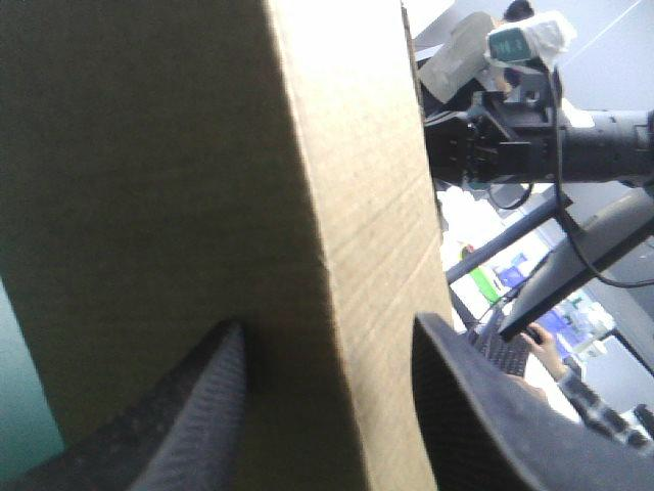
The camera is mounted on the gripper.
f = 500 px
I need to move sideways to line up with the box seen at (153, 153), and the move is 3.9 cm left.
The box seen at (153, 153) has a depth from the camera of 11.3 cm.
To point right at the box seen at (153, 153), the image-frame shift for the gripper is up.
